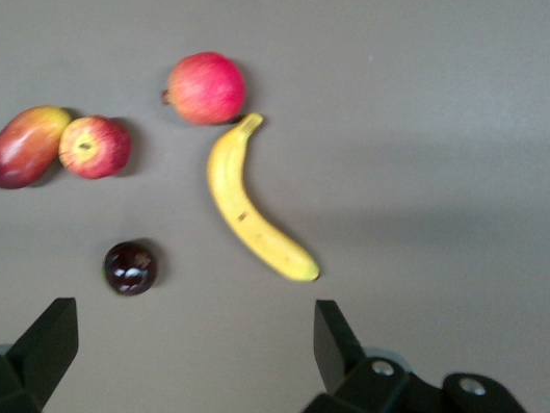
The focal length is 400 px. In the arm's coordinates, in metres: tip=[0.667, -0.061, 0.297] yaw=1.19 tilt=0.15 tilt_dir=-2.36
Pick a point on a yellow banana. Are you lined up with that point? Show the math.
Yellow banana: at (249, 211)
Going straight down, the gripper lands at: (245, 219)
Offset right in the picture: about 0.003 m
Offset up in the picture: about 0.008 m
Picture right, in the arm's axes = (cos(yaw), sin(yaw)) = (cos(1.19), sin(1.19)) = (0.372, 0.928)
Picture up, in the arm's axes = (-sin(yaw), cos(yaw)) = (-0.928, 0.372)
Move = offset right * picture right + offset up * picture up = 0.003 * (0.372, 0.928) + 0.008 * (-0.928, 0.372) = (-0.006, 0.006) m
New position = tip + move = (0.667, -0.061) + (-0.006, 0.006) = (0.661, -0.055) m
Length of the move = sqrt((-0.006)^2 + 0.006^2) = 0.008 m
Lined up (within 0.02 m)? 0.008 < 0.02, so yes
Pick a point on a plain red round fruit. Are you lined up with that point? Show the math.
Plain red round fruit: at (205, 86)
Going straight down, the gripper lands at: (245, 219)
Offset right in the picture: about -0.034 m
Offset up in the picture: about 0.134 m
Picture right, in the arm's axes = (cos(yaw), sin(yaw)) = (cos(1.19), sin(1.19)) = (0.372, 0.928)
Picture up, in the arm's axes = (-sin(yaw), cos(yaw)) = (-0.928, 0.372)
Move = offset right * picture right + offset up * picture up = -0.034 * (0.372, 0.928) + 0.134 * (-0.928, 0.372) = (-0.137, 0.018) m
New position = tip + move = (0.667, -0.061) + (-0.137, 0.018) = (0.530, -0.043) m
Length of the move = sqrt((-0.137)^2 + 0.018^2) = 0.138 m
Lined up (within 0.02 m)? 0.138 >= 0.02, so no
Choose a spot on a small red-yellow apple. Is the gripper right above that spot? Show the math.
Small red-yellow apple: at (94, 146)
Going straight down, the gripper lands at: (245, 219)
Offset right in the picture: about -0.153 m
Offset up in the picture: about 0.079 m
Picture right, in the arm's axes = (cos(yaw), sin(yaw)) = (cos(1.19), sin(1.19)) = (0.372, 0.928)
Picture up, in the arm's axes = (-sin(yaw), cos(yaw)) = (-0.928, 0.372)
Move = offset right * picture right + offset up * picture up = -0.153 * (0.372, 0.928) + 0.079 * (-0.928, 0.372) = (-0.130, -0.113) m
New position = tip + move = (0.667, -0.061) + (-0.130, -0.113) = (0.537, -0.174) m
Length of the move = sqrt((-0.130)^2 + (-0.113)^2) = 0.172 m
Lined up (within 0.02 m)? 0.172 >= 0.02, so no
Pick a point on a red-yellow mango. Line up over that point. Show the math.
Red-yellow mango: at (26, 146)
Going straight down, the gripper lands at: (245, 219)
Offset right in the picture: about -0.237 m
Offset up in the picture: about 0.081 m
Picture right, in the arm's axes = (cos(yaw), sin(yaw)) = (cos(1.19), sin(1.19)) = (0.372, 0.928)
Picture up, in the arm's axes = (-sin(yaw), cos(yaw)) = (-0.928, 0.372)
Move = offset right * picture right + offset up * picture up = -0.237 * (0.372, 0.928) + 0.081 * (-0.928, 0.372) = (-0.163, -0.190) m
New position = tip + move = (0.667, -0.061) + (-0.163, -0.190) = (0.504, -0.251) m
Length of the move = sqrt((-0.163)^2 + (-0.190)^2) = 0.250 m
Lined up already (within 0.02 m)? 0.250 >= 0.02, so no
